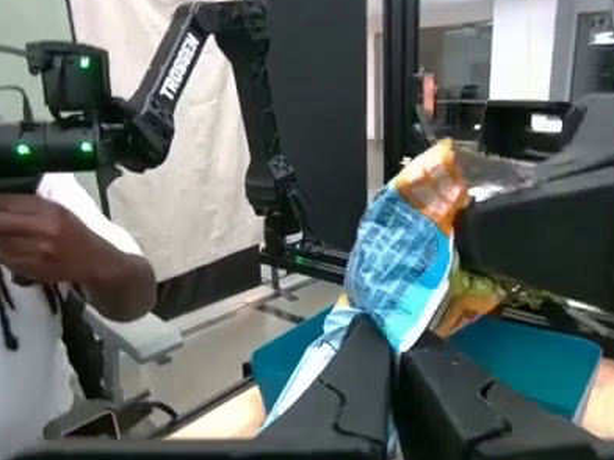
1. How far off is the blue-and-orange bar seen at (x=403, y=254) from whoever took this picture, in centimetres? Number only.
10.4
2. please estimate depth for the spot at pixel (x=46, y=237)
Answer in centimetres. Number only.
47.2
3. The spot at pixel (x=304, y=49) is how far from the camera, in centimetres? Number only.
286.6
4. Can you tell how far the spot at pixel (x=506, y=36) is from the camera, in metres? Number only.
4.548
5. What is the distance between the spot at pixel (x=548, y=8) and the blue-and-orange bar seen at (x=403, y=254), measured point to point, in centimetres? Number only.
515.8
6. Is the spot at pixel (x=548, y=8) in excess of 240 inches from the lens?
No.
